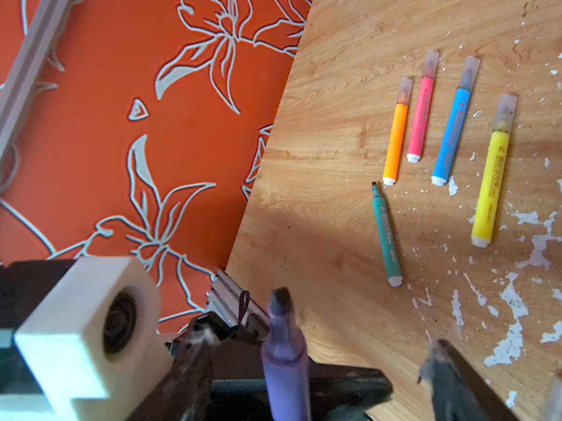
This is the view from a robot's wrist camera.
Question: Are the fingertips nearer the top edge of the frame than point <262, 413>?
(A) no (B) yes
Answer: B

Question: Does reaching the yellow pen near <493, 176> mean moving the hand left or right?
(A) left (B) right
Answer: B

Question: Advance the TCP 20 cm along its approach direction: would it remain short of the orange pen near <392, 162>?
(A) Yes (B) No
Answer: A

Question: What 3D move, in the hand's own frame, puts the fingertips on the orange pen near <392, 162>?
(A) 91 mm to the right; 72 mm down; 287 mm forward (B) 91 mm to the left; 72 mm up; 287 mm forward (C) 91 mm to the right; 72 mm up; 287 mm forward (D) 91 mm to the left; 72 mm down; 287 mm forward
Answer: A

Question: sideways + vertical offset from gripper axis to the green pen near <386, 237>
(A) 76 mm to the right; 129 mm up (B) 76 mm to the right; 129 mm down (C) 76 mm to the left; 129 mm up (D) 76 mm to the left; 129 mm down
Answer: B

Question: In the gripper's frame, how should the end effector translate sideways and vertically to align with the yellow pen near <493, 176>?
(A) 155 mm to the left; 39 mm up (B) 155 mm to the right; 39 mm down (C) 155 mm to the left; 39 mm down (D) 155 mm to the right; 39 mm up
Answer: B

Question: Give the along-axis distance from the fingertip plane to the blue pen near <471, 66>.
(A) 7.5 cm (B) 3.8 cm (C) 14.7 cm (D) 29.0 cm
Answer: D

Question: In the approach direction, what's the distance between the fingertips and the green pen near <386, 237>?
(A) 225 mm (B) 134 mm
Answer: A

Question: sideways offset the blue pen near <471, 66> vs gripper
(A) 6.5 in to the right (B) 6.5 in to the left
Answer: A

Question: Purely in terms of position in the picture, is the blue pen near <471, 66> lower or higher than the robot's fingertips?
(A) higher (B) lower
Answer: A

